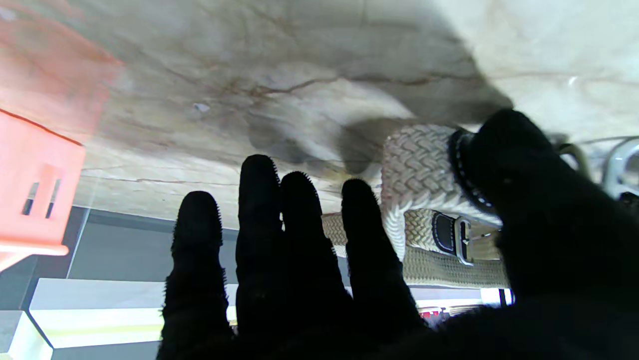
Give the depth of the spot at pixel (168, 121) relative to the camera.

11.0 cm

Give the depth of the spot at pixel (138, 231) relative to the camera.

37.1 cm

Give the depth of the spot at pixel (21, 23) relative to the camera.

6.6 cm

